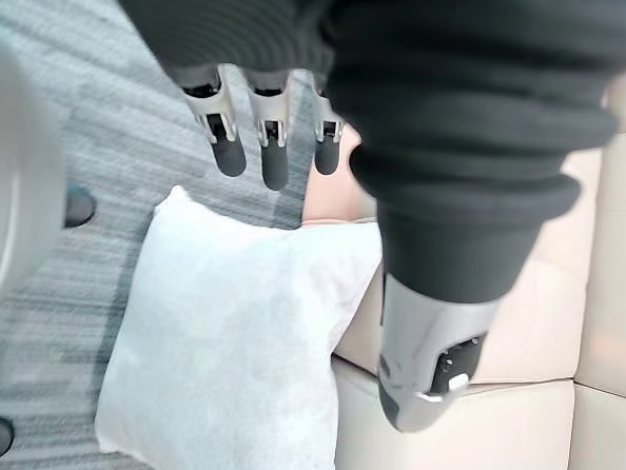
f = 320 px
**Give me the range from the camera to the white cushion near (227, 348). Report lengths in inches.**
14.9 inches

**Find the distance between the spot at pixel (156, 182) and the camera. Report lengths in inches.**
22.6 inches

**Which is further off, the spot at pixel (369, 162) or the spot at pixel (89, 333)?**
the spot at pixel (89, 333)

